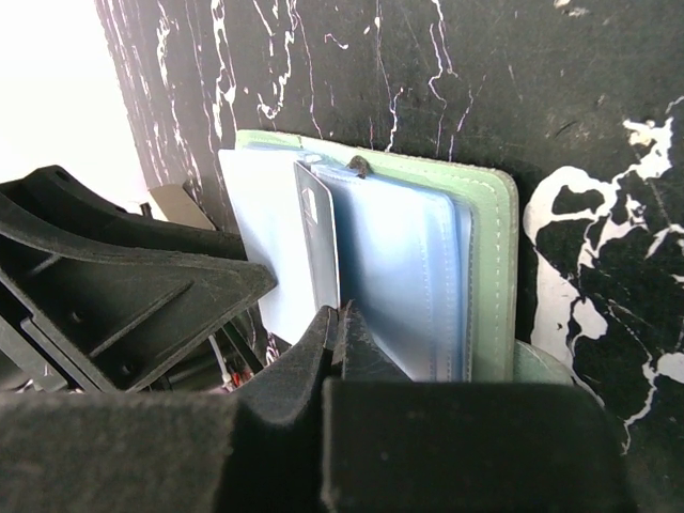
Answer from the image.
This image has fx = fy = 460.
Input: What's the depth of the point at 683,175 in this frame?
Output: 6.9 cm
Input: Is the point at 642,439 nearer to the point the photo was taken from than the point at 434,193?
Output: yes
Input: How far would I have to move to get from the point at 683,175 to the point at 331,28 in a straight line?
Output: 10.5 cm
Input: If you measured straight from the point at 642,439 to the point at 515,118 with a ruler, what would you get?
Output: 7.0 cm
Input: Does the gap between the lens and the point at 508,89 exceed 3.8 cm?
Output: yes
